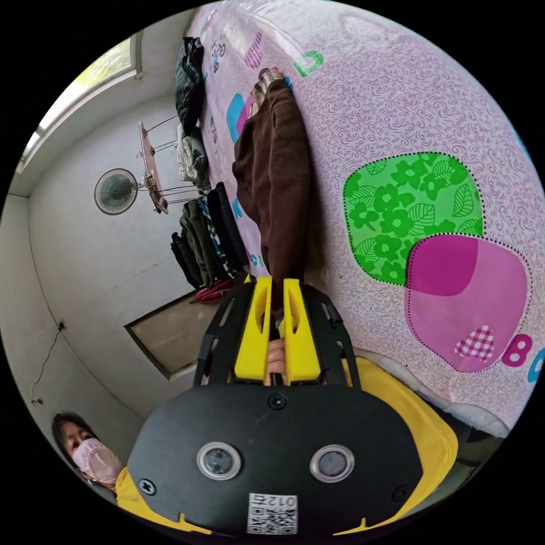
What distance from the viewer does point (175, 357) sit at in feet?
6.042

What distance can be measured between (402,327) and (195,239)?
724 mm

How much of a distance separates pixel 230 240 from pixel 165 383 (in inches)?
97.59

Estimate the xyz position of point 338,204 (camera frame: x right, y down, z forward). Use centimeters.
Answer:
(7.7, -8.9, 17.2)

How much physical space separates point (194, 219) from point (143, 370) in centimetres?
235.2

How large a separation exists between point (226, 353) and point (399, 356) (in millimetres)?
245

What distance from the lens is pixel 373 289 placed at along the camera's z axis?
0.184 metres

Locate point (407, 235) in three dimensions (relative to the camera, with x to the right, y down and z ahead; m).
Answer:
(0.133, -0.042, 0.123)

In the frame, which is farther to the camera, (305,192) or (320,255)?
(320,255)

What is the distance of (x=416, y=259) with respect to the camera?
122 mm

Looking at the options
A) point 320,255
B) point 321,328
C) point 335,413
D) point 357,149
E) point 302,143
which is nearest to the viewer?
point 335,413

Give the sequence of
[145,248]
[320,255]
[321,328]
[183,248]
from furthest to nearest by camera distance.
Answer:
[145,248] → [183,248] → [320,255] → [321,328]

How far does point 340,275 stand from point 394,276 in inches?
3.13

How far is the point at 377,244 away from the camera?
0.518ft

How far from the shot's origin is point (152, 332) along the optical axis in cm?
163.2

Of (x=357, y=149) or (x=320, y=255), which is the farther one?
(x=320, y=255)

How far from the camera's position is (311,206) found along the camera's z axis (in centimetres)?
21.1

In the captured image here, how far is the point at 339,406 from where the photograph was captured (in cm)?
4.1

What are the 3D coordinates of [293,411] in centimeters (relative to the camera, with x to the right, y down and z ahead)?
(0.6, 4.3, 4.1)

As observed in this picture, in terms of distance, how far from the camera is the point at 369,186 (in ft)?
0.437

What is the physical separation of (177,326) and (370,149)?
2276 mm

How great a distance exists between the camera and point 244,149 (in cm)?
28.2

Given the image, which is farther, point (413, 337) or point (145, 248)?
point (145, 248)
